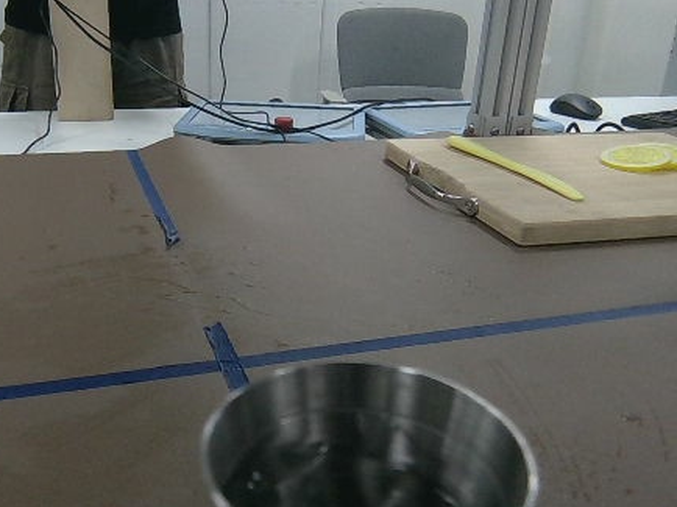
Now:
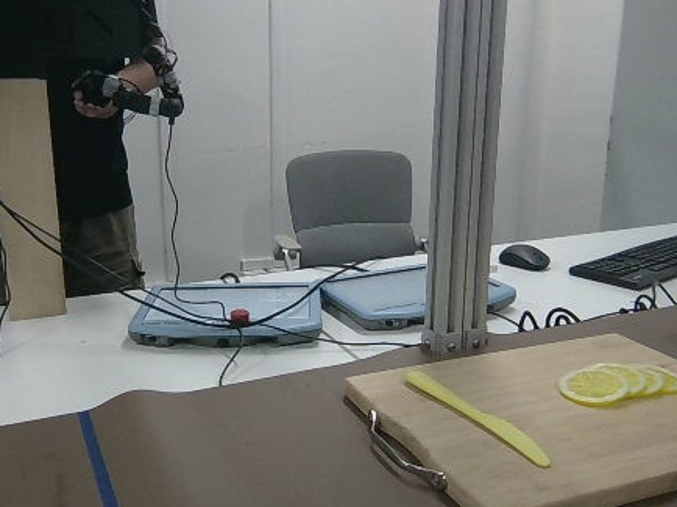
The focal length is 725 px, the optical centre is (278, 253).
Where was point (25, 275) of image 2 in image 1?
[75, 74]
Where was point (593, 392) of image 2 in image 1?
[634, 160]
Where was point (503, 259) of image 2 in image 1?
[554, 108]
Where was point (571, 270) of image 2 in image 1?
[624, 120]
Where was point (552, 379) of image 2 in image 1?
[594, 153]
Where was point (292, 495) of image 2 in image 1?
[328, 209]
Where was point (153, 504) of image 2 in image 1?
[196, 205]
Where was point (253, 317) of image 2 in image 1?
[297, 125]
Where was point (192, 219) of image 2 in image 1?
[239, 72]
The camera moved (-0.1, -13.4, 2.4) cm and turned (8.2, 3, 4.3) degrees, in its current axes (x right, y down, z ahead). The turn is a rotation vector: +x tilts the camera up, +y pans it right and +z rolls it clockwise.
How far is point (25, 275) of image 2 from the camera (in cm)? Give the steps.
Match in image 1: (75, 74)
Lens distortion: small
Without the rotation = (75, 74) rotated by (-8.2, -3, -4.3) degrees = (30, 196)
Shift in y = 196 − 275 = -79 px
Pixels from centre = 196 − 253 = -57 px
Depth = (focal length × move down − pixels from centre × move ahead) ÷ shift = (725 × (-13.4) − (-57) × 2.4) ÷ (-79) = (-9715 − (-136.8)) ÷ (-79) = -9578.2 ÷ (-79) = 121.2 cm
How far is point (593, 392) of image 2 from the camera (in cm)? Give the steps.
Match in image 1: (634, 160)
Lens distortion: small
Without the rotation = (634, 160) rotated by (-8.2, -3, -4.3) degrees = (581, 241)
Shift in y = 241 − 392 = -151 px
Pixels from centre = 241 − 253 = -12 px
Depth = (focal length × move down − pixels from centre × move ahead) ÷ shift = (725 × (-13.4) − (-12) × 2.4) ÷ (-151) = (-9715 − (-28.8)) ÷ (-151) = -9686.2 ÷ (-151) = 64.1 cm
